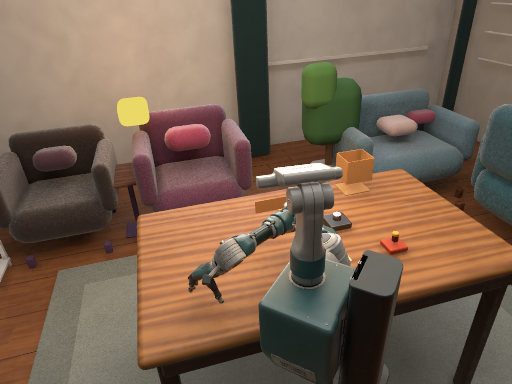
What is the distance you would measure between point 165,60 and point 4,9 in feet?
4.619

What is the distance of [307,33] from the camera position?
4.100m

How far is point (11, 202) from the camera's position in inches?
104.67

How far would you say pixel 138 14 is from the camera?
358.8 cm

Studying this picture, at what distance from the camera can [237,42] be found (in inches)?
143.52

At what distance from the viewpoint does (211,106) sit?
3127 mm

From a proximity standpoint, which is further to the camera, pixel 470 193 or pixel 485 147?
pixel 470 193

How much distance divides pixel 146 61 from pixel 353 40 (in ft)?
7.507

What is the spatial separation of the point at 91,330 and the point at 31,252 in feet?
3.668

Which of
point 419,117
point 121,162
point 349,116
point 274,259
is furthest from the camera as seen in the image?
point 121,162

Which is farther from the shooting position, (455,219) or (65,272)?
(65,272)

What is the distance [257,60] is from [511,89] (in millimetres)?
2632

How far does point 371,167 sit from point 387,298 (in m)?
1.234

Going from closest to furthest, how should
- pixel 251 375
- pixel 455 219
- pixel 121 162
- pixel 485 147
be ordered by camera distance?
pixel 455 219
pixel 251 375
pixel 485 147
pixel 121 162

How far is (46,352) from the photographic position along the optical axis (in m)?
2.108

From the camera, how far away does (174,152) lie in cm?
316.8

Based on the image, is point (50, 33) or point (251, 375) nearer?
point (251, 375)

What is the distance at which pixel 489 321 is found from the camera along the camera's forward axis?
1579 millimetres

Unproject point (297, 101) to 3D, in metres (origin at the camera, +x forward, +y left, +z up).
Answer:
(4.440, -0.487, 1.062)

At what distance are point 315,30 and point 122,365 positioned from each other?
3.660 metres

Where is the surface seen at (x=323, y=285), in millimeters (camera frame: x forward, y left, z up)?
(804, -143, -199)

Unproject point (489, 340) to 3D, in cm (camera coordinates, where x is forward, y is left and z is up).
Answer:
(204.3, -126.1, -80.2)

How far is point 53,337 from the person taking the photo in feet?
7.206
